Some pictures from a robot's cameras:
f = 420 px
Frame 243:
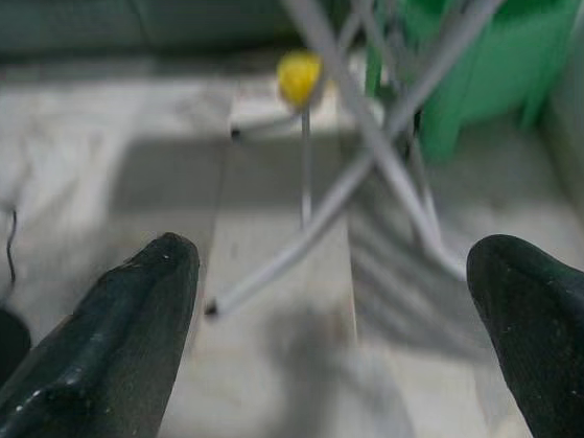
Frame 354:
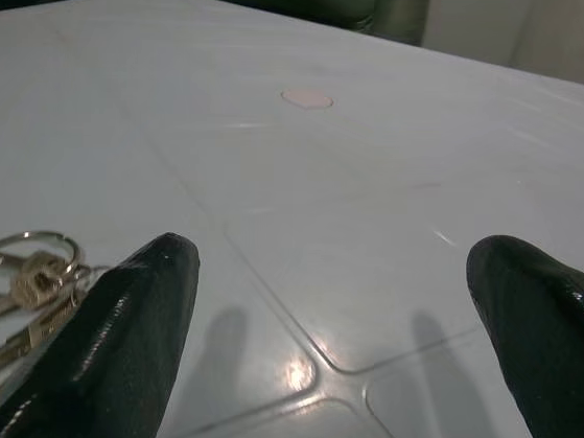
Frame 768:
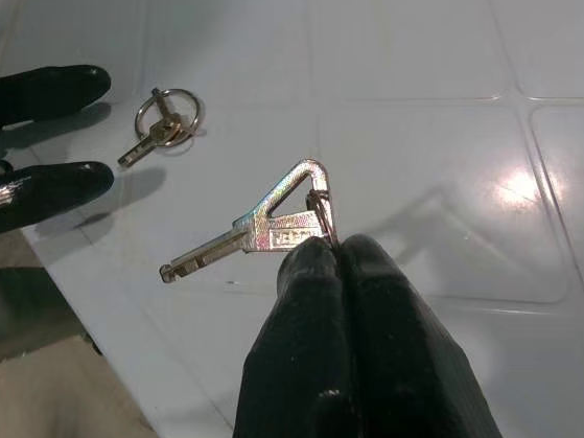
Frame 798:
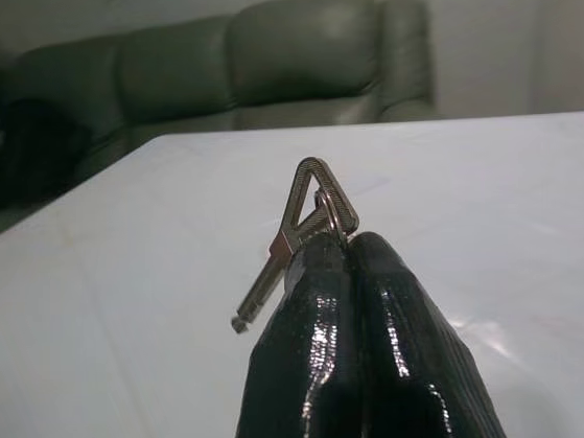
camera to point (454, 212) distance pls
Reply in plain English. It's about 0.388 meters away.
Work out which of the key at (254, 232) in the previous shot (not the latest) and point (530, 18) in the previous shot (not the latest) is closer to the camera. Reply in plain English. The nearer one is the key at (254, 232) in the previous shot (not the latest).
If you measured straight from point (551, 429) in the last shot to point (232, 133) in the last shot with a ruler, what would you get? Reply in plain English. Roughly 0.810 meters.
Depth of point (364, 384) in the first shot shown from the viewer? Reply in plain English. I'd say 0.711 meters.
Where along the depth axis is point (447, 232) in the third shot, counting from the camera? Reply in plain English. I'd say 0.193 meters.
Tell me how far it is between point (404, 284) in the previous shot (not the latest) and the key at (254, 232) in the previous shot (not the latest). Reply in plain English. Just about 0.053 meters.
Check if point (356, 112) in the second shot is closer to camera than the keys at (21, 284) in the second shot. No
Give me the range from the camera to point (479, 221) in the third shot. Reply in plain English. Close to 0.192 meters.
